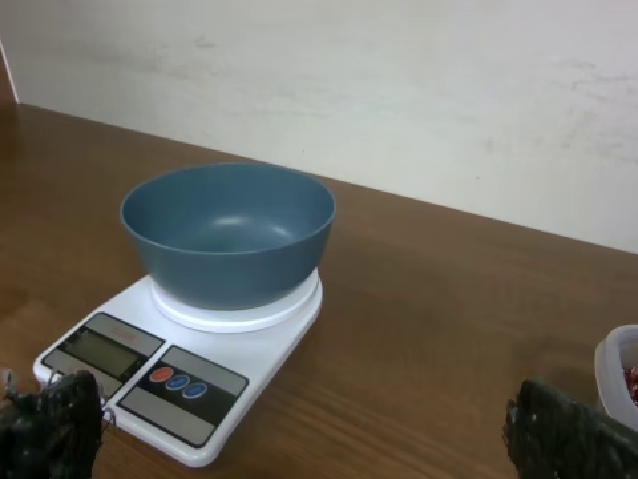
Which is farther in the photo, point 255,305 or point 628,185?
point 628,185

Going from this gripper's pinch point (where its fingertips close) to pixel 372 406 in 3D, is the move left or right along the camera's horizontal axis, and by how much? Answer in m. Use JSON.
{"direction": "right", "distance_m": 0.040}

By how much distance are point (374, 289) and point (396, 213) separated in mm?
187

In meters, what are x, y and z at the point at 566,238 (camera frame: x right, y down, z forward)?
(0.323, -0.001, 0.564)

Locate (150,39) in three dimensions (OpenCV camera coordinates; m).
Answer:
(-0.284, -0.338, 0.718)

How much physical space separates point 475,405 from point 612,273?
29.9 cm

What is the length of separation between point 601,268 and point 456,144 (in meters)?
0.23

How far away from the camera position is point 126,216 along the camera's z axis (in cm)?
32.3

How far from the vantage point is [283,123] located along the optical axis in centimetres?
67.9

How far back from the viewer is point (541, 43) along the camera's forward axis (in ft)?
1.62

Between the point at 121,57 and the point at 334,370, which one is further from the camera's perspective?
the point at 121,57

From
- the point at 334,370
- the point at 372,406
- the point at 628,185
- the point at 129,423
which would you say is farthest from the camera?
the point at 628,185

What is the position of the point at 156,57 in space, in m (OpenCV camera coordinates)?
(-0.278, -0.311, 0.729)

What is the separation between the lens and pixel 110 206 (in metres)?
0.54

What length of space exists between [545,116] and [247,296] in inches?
17.08

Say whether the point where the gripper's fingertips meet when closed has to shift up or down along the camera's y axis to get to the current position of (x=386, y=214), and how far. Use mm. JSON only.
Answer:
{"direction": "up", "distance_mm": 68}

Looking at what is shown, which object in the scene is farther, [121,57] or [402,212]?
[121,57]

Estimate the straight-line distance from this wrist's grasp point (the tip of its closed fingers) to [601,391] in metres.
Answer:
0.23

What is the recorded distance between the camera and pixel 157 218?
14.76 inches

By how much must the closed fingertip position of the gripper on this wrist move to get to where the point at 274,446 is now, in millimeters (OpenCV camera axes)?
(-27, 98, 181)

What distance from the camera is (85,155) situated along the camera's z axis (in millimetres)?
695

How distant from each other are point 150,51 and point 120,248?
0.43 metres

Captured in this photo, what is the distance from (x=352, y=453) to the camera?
0.904 ft

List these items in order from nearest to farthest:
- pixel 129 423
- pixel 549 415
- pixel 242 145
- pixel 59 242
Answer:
1. pixel 549 415
2. pixel 129 423
3. pixel 59 242
4. pixel 242 145

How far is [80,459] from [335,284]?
0.36 metres

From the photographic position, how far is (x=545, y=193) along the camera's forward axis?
56.1 centimetres

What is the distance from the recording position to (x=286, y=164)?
2.331 feet
